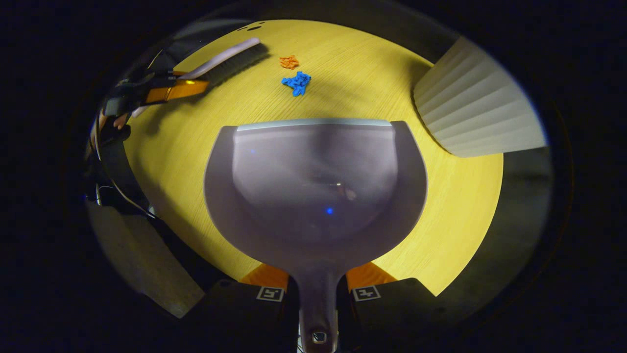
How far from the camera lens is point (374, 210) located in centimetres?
14.8

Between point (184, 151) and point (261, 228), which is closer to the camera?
point (261, 228)

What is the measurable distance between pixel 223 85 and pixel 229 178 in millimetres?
237

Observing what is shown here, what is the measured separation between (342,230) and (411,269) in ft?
0.592

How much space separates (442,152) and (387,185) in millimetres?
161

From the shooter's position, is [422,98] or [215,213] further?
[422,98]

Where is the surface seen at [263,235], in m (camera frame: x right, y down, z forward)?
(-0.048, 0.059, 0.136)

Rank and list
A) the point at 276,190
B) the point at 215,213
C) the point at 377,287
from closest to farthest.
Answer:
the point at 377,287 < the point at 215,213 < the point at 276,190

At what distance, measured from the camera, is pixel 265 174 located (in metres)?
0.161

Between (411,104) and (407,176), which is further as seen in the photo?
(411,104)

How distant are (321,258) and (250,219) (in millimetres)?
81

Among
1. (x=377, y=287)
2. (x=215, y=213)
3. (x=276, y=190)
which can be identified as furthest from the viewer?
(x=276, y=190)

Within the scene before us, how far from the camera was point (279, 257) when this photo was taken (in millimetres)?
110

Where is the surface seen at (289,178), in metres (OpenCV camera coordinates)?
(-0.026, -0.003, 0.161)

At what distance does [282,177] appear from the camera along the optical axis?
0.161 meters

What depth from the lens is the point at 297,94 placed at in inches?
8.18

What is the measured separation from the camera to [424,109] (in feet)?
0.578

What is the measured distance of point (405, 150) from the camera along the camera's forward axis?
14.4 centimetres

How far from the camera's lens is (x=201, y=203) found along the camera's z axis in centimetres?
19.9

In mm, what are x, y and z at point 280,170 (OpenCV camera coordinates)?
(-35, -12, 162)

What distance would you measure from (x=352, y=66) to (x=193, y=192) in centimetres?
38.1

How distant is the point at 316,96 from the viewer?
0.212 metres

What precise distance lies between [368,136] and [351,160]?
0.037 meters
